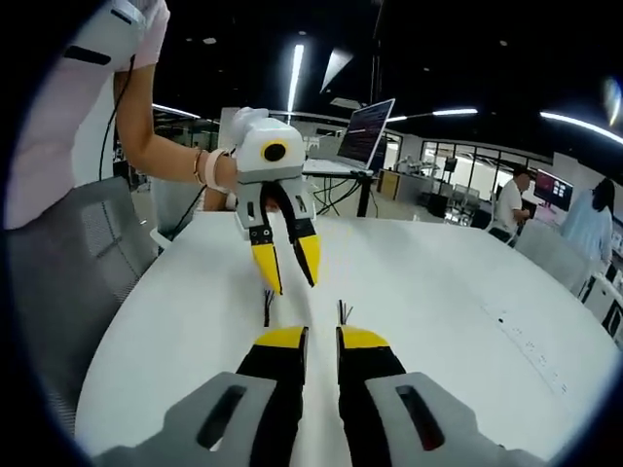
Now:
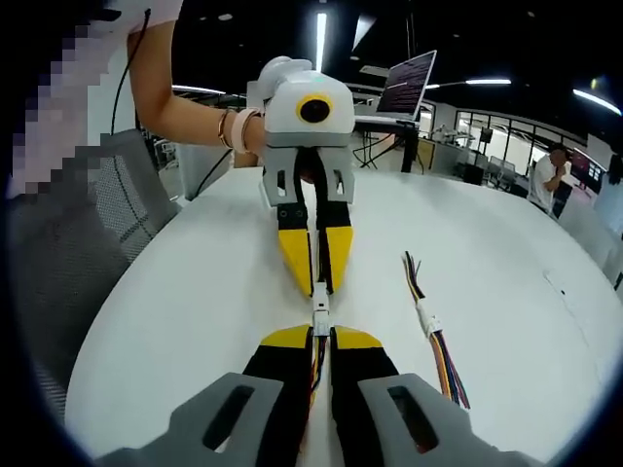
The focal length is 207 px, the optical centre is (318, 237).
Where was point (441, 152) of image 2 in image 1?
[406, 183]
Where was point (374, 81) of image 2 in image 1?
[343, 112]
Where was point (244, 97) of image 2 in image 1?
[218, 123]
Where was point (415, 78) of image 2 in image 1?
[372, 126]
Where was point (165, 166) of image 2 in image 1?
[137, 189]
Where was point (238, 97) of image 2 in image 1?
[211, 123]
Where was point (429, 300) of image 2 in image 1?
hidden
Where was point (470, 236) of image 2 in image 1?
[406, 280]
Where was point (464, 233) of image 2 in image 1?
[401, 278]
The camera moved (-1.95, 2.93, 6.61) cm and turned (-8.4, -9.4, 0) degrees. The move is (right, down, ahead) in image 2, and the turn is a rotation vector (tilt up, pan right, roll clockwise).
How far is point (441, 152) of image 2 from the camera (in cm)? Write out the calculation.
In image 1: (406, 183)
Lens distortion: too large to triangulate
Depth ≈ 401.3 cm
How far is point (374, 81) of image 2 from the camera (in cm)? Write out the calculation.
In image 1: (343, 112)
Lens distortion: too large to triangulate
Depth ≈ 472.3 cm
